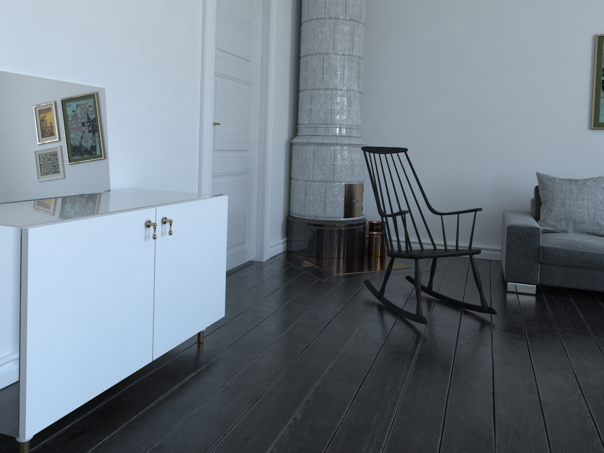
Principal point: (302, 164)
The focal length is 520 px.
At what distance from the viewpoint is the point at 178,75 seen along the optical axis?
313cm

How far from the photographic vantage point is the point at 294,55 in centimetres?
495

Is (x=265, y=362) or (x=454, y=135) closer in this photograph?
(x=265, y=362)

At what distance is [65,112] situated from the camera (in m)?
2.28

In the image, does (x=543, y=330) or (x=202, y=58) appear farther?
(x=202, y=58)

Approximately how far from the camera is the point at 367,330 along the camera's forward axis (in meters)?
2.82

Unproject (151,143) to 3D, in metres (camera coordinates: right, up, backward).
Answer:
(-0.84, 0.12, -2.91)

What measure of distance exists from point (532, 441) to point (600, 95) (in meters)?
3.57

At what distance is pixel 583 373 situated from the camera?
236cm

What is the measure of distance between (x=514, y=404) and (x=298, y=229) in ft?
9.32

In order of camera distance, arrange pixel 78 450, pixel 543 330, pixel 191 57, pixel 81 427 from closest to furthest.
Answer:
pixel 78 450 → pixel 81 427 → pixel 543 330 → pixel 191 57

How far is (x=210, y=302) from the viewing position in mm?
2475

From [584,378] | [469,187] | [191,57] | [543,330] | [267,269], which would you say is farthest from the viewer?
[469,187]

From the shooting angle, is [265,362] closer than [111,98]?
Yes

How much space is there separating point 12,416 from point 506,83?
445 centimetres

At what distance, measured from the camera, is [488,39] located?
15.6 feet

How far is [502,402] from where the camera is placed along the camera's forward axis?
2.05 metres

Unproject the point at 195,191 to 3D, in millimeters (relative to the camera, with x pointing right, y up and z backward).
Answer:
(-691, -174, -3371)

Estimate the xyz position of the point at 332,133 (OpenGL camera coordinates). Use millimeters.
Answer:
(272, 277, -4648)

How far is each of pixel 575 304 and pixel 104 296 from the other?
304 centimetres

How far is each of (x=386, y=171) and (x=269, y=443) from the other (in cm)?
362

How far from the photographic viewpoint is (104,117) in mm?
2516

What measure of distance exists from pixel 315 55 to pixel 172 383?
10.6 ft
